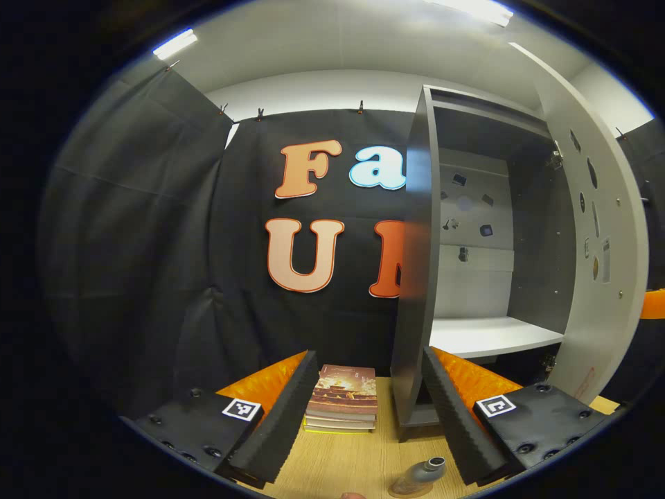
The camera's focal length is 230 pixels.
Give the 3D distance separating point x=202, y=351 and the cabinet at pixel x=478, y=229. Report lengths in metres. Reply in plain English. roughly 1.106 m
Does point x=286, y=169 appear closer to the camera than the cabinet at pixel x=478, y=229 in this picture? no
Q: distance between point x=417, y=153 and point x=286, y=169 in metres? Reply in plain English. It comes to 0.604 m.
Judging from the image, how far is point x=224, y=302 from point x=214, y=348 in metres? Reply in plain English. Straight line: 0.229 m.
